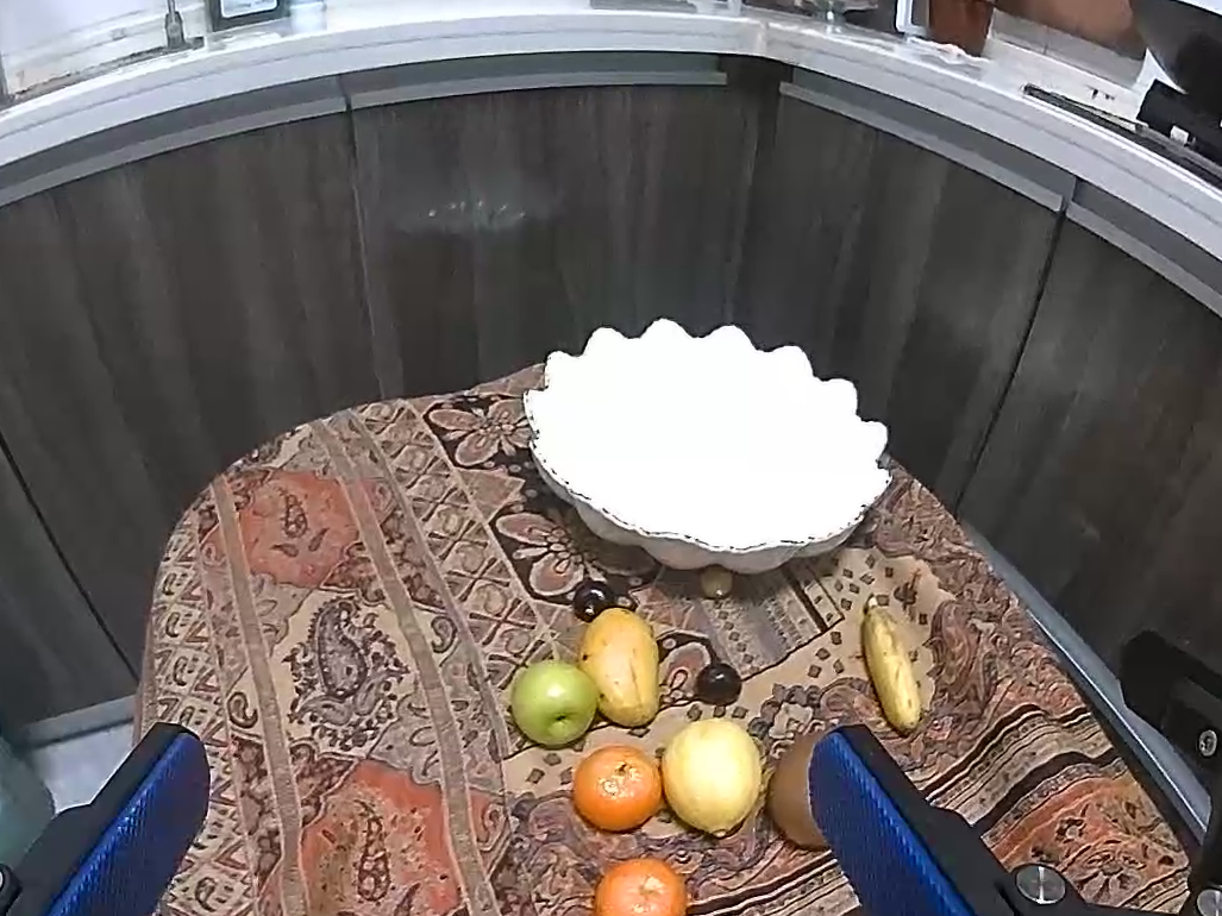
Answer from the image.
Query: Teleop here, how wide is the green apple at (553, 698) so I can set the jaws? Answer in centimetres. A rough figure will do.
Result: 5 centimetres
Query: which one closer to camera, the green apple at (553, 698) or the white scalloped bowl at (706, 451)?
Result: the green apple
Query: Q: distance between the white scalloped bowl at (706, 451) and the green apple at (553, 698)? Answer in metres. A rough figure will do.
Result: 0.29 metres
